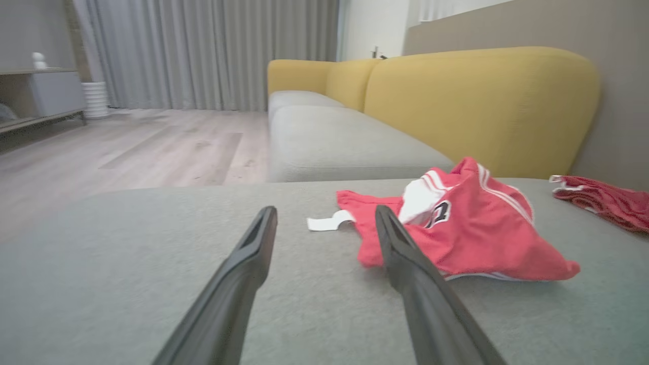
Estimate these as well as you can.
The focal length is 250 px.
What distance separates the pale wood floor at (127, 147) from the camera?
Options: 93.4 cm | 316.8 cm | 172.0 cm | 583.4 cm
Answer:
172.0 cm
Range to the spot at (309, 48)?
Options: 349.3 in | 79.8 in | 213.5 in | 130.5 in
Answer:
130.5 in
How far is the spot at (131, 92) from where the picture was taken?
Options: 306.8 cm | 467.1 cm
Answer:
306.8 cm
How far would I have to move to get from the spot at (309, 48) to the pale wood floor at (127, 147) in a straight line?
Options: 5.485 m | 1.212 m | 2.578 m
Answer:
2.578 m
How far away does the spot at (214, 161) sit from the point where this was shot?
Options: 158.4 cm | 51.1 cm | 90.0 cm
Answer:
158.4 cm
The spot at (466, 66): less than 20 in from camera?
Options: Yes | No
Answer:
No
